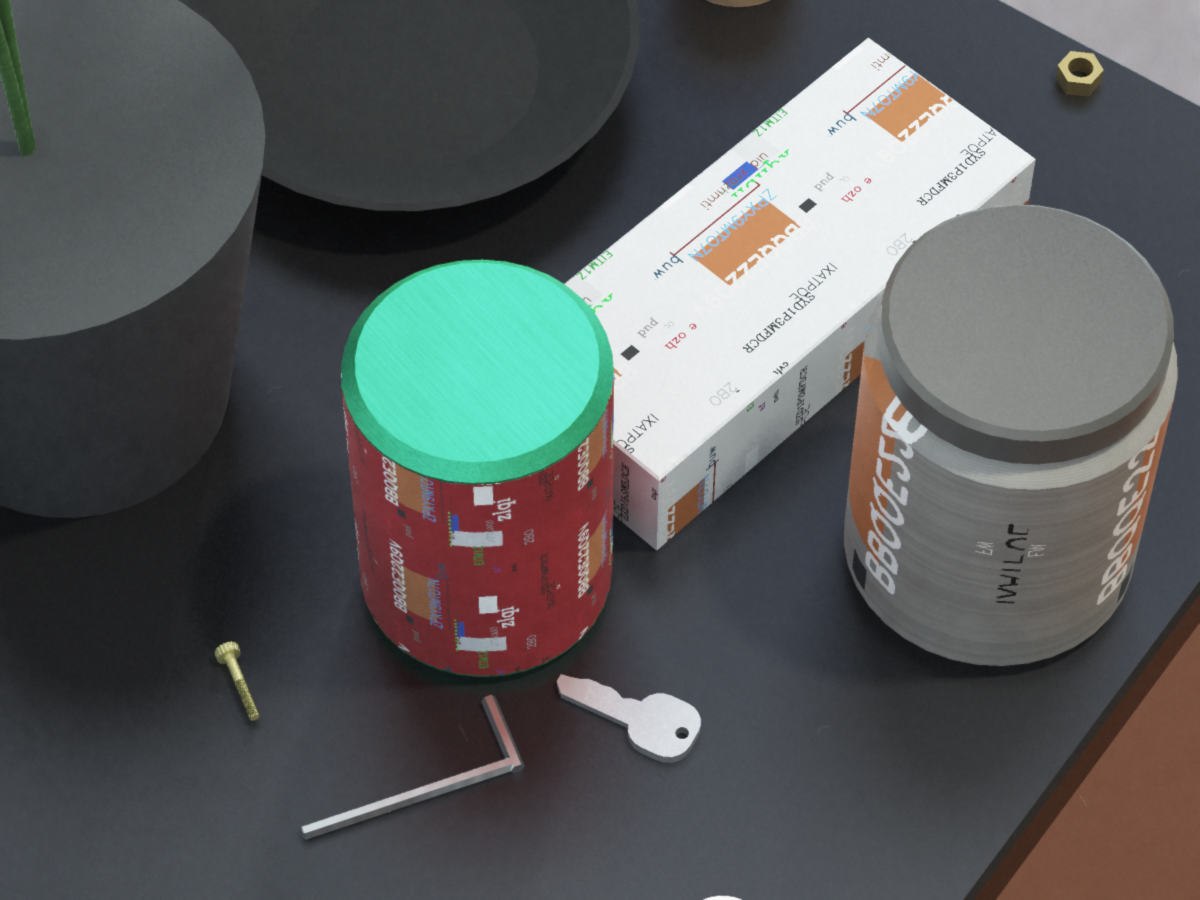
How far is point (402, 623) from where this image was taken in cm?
102.5

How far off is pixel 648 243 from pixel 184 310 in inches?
6.33

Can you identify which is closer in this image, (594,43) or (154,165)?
(154,165)

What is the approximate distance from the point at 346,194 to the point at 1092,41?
0.67 metres

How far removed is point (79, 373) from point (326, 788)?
0.14m

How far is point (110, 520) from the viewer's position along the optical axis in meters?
1.07

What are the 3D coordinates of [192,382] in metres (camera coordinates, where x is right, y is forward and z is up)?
(-0.117, 1.029, 0.019)

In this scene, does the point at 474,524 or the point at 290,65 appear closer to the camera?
the point at 474,524

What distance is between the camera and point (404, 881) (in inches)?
39.44

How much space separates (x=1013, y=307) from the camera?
3.169ft

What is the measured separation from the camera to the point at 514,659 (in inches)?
40.47

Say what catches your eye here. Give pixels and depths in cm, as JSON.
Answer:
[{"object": "nut", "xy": [1082, 65], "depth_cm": 116.4}, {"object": "can", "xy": [481, 465], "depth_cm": 94.9}]

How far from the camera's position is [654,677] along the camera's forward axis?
103.9cm

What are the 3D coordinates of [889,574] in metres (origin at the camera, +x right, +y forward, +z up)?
(0.083, 1.021, -0.036)

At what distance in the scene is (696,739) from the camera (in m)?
1.03

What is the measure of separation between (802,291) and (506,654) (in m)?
0.14

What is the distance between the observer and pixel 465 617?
1.01m

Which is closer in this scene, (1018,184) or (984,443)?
(984,443)
